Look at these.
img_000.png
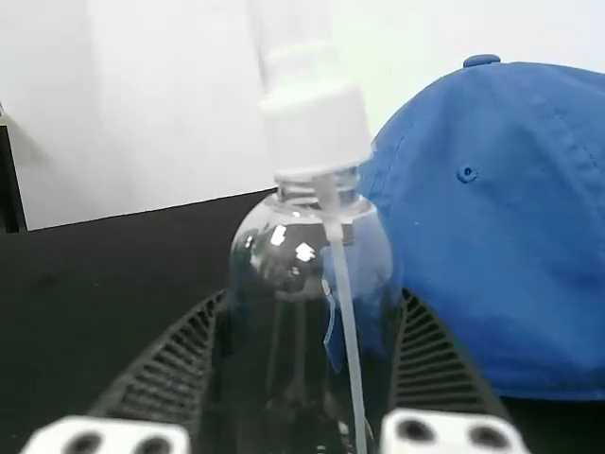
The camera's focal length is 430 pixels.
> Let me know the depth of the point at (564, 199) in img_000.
about 14.3 cm
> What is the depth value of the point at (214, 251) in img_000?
about 26.5 cm
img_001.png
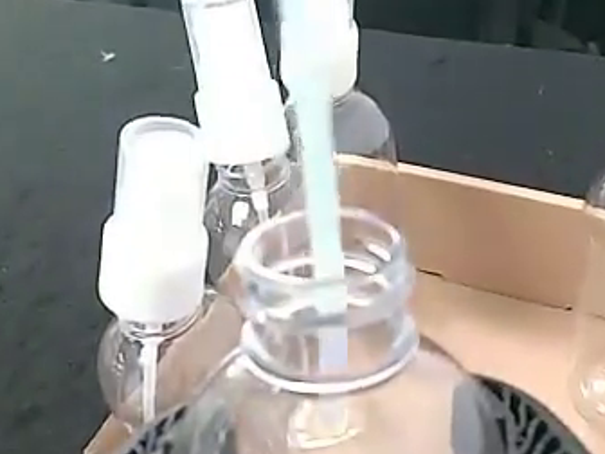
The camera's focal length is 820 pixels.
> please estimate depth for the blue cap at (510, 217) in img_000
about 15.2 cm
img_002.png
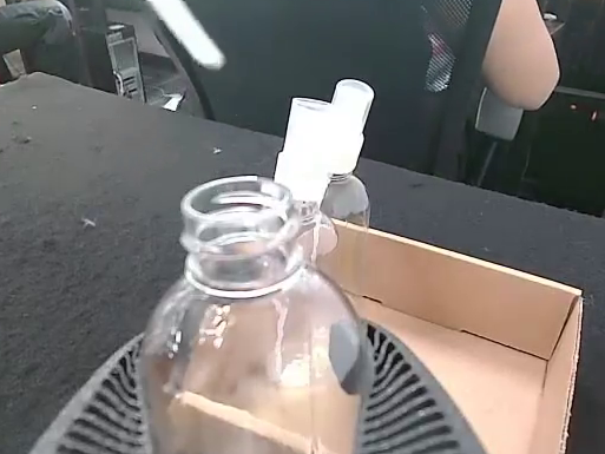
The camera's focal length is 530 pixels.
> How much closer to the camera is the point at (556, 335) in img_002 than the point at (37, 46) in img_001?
19.3 cm
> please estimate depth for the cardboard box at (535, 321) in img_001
about 31.9 cm
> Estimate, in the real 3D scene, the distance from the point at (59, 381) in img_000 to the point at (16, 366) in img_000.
about 2.4 cm
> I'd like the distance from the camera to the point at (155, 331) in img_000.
about 19.7 cm
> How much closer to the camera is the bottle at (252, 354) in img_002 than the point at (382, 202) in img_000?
6.4 cm
